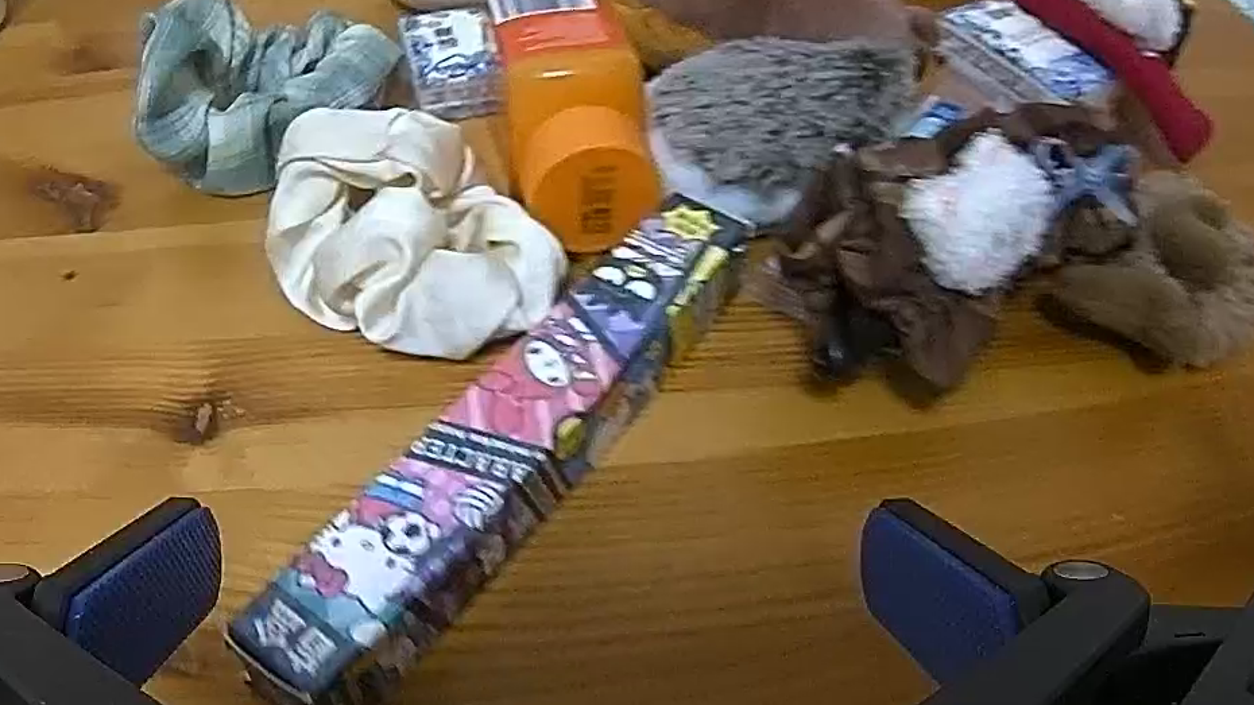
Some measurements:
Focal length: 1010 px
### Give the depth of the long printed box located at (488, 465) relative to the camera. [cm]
20.5 centimeters

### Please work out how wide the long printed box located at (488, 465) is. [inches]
1.3 inches

